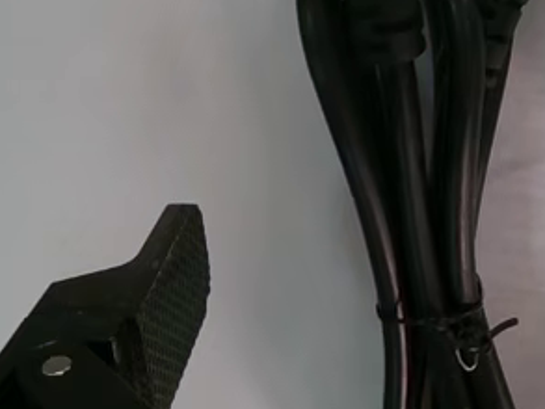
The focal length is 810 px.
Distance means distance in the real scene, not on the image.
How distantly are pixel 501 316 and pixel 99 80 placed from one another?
0.112m

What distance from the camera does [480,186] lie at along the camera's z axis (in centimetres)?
15.6

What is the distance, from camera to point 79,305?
0.127 m

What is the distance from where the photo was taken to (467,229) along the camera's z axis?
15.2 cm

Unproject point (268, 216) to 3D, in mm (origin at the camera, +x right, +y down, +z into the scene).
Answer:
(0, 3, 199)

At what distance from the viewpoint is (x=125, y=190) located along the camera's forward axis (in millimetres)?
215

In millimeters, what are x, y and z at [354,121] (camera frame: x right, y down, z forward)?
(15, -15, 148)

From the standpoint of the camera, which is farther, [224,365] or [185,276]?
[224,365]

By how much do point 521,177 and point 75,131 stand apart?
0.113 m

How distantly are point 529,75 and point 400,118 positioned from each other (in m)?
0.035

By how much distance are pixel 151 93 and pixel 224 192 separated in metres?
0.029

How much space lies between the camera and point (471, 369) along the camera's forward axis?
0.157 meters

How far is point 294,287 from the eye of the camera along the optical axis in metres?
0.202

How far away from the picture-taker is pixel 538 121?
162 mm

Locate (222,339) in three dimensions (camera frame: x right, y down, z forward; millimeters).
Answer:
(-12, 35, 216)

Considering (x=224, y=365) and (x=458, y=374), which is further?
(x=224, y=365)

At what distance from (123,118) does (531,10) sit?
4.07 inches

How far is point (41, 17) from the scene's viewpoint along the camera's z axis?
0.688 ft

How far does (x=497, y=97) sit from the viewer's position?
0.149m

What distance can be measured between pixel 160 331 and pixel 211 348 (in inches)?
3.38
